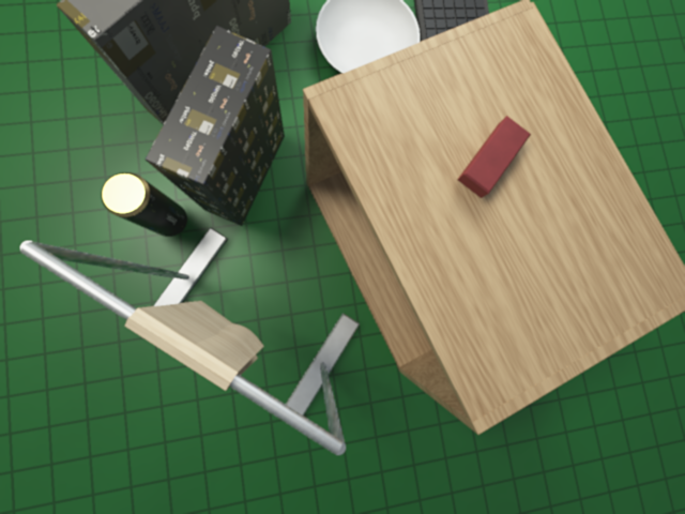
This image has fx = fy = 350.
### Compute the depth of the bowl seen at [364, 31] in camera coordinates. [inches]
Maybe 23.3 inches.

### The block seen at [493, 156] is how far from the camera? [inches]
11.8 inches or so.

### Tell me the depth offset from the box seen at [167, 38] to the spot at pixel [249, 33]. [inches]
4.3 inches behind.

### Give the depth of the spot at pixel [166, 358] relative to the camera. [inches]
About 19.8 inches.

### please estimate depth for the spot at pixel [40, 278]
[inches]
About 19.7 inches from the camera.

### I'd like the distance from the camera to the spot at pixel [614, 330]. [inches]
The camera is 12.1 inches from the spot at pixel [614, 330].

